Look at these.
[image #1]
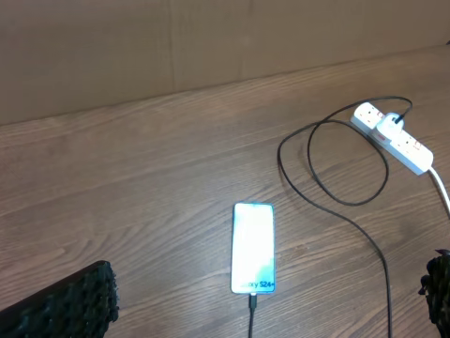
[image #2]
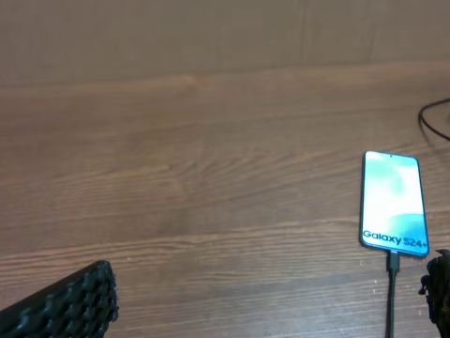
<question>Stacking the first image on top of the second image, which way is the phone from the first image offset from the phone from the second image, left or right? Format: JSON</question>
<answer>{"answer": "left"}</answer>
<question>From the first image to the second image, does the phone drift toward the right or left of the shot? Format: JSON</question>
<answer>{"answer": "right"}</answer>
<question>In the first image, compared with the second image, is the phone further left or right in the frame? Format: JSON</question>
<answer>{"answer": "left"}</answer>
